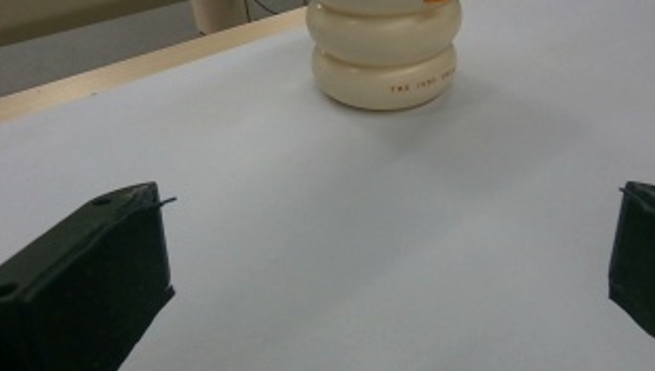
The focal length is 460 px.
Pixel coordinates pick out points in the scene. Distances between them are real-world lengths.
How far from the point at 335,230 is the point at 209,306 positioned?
67 millimetres

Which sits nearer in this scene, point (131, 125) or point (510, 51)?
point (131, 125)

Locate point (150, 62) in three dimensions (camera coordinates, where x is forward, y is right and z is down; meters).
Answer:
(0.447, -0.171, -0.120)

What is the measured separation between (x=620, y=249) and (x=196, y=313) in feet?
0.531

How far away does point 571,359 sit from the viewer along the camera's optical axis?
0.551 ft

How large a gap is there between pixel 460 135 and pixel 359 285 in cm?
12.9

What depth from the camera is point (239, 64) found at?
1.248 feet

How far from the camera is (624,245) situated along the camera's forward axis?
8.2 centimetres

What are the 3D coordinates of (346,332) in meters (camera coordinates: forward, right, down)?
(0.184, 0.008, 0.058)

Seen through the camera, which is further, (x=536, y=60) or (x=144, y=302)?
(x=536, y=60)

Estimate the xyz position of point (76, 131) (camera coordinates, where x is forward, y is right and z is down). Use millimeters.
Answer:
(312, -167, -36)

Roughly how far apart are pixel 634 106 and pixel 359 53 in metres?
0.191

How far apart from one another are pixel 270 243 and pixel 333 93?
0.125 m

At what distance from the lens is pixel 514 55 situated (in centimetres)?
36.2

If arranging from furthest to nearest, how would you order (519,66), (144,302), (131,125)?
(519,66)
(131,125)
(144,302)

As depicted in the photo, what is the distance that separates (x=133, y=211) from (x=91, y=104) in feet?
0.996

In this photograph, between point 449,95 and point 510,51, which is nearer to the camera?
point 449,95

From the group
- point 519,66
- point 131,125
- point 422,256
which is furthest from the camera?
point 519,66

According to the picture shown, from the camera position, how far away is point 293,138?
0.291m

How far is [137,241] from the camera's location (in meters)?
0.082

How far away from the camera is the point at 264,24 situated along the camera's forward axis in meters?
0.502

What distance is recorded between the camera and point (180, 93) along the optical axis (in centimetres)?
34.8

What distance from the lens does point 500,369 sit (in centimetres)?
16.7
